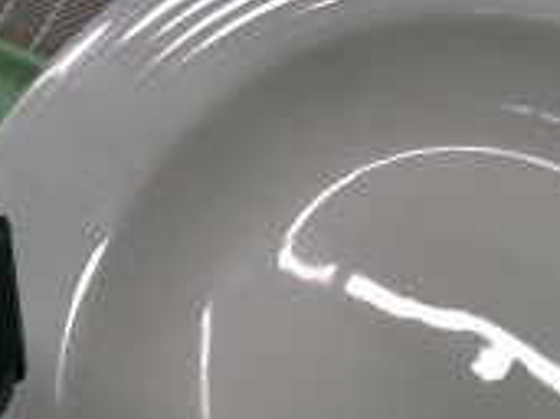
Give the 3D distance separating the surface at (214, 283) and the surface at (106, 178). [cm] Answer: 3.2
Roughly how far is the surface at (224, 358) from the surface at (142, 325) in the actual scene in cm? Answer: 1.9
From where this photo was taken, how far away is the surface at (355, 371) in cm? Answer: 14.9
Please report the distance between the lens and the surface at (214, 283). [cm] Answer: 15.5
How far is the surface at (106, 178) from where the picture was taken in cm? Answer: 14.4
Tell me the distance from the viewpoint to the surface at (535, 289). [cm] Answer: 15.2
Distance of the surface at (535, 289) relative to the surface at (420, 57) in cm? Answer: 5.6
